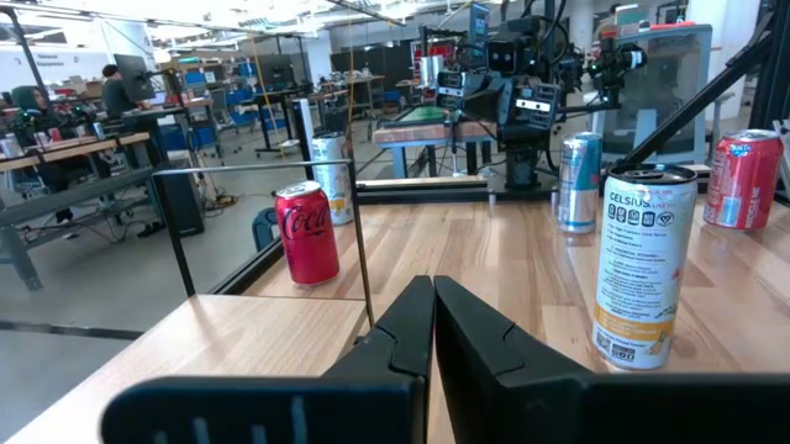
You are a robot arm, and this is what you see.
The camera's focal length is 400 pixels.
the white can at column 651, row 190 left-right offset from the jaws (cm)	right by 15.8
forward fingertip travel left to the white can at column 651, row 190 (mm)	161
